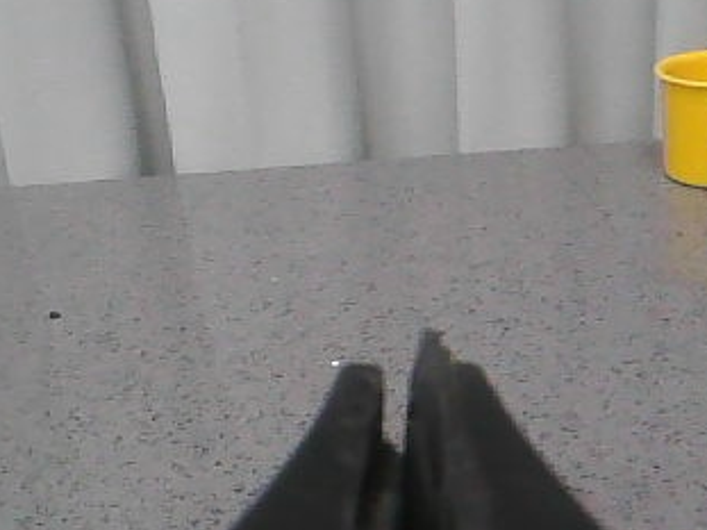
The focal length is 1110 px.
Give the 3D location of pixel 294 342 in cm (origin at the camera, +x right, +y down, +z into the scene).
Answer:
(-2.8, 3.7, 54.1)

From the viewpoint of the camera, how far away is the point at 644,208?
649 mm

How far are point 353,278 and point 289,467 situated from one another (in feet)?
1.640

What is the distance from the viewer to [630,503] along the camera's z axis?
40.1 centimetres

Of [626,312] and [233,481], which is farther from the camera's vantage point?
[626,312]

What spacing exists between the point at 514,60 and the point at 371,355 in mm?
298

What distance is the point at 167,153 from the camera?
2.607ft

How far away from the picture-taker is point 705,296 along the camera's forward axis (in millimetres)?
539

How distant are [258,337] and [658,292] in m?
0.198

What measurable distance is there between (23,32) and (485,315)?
39.0cm

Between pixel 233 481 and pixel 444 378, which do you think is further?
pixel 233 481

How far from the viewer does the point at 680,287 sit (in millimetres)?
550

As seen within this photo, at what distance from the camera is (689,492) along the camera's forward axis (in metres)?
0.403

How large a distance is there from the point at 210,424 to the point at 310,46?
334mm

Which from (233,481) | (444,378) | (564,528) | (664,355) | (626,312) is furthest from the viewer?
(626,312)

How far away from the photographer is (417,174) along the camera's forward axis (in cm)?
74.1

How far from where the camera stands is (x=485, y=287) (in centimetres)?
57.3

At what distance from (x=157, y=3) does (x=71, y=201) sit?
0.475ft

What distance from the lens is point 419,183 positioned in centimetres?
72.7

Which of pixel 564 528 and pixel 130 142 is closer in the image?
pixel 564 528

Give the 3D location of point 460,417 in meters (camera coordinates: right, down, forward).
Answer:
(0.010, 0.014, 0.105)

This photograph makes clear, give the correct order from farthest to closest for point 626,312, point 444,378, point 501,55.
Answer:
point 501,55 → point 626,312 → point 444,378

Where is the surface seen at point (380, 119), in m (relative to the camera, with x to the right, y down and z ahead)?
(0.019, -0.101, 0.772)
